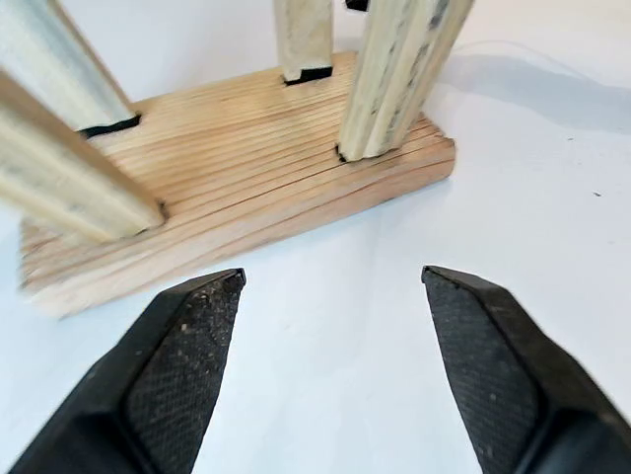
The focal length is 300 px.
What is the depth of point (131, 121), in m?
0.215
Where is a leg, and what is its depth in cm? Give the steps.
Pixel: (55, 177)
Endpoints: (27, 213), (85, 142)
Size in pixels = √((85 - 27)² + (213 - 142)²) = 92 px
Real size ≈ 4.0 cm
Distance from the camera = focal length · real size / size in pixels = 300 · 4.0 / 92 = 13.0 cm
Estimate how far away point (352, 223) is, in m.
0.200
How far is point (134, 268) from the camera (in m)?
0.162
